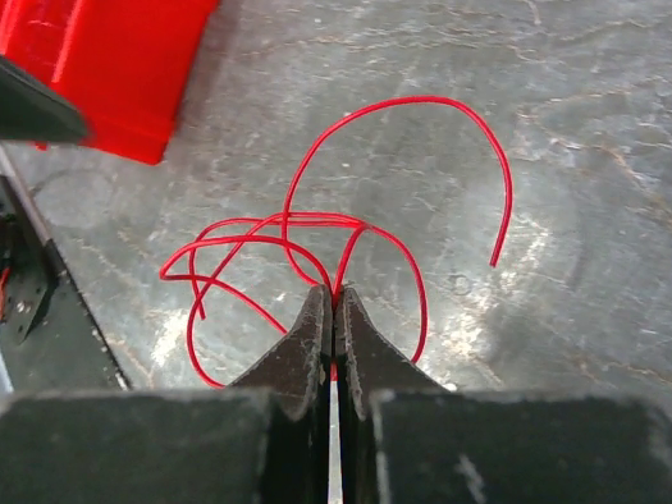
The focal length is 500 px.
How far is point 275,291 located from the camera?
0.26 metres

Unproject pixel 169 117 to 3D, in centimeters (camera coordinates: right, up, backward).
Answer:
(-11.1, 9.0, -33.1)

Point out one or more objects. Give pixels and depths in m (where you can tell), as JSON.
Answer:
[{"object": "grey tabletop", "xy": [599, 73], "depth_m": 0.173}, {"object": "red bin", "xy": [88, 35], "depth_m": 0.272}, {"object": "looped red cable", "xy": [319, 223]}]

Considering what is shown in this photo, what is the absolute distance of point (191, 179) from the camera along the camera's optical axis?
314 millimetres

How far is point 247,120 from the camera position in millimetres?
288

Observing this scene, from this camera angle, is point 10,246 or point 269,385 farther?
point 10,246

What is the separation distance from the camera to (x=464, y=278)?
0.19 metres

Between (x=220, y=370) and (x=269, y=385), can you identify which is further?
(x=220, y=370)

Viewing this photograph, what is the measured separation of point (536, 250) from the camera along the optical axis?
0.18 m

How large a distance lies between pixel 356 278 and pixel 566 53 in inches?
4.83

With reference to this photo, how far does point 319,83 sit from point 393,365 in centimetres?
20.0

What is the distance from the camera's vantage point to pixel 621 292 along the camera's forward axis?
0.16 meters

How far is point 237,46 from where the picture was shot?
30.4 cm

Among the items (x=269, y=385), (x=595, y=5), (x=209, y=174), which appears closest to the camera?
(x=269, y=385)

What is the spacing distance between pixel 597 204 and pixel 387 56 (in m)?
0.12

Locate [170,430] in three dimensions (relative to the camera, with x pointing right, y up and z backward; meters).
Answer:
(-0.011, -0.012, -0.033)

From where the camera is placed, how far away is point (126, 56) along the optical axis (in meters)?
0.29

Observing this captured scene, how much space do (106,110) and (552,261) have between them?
0.26 m
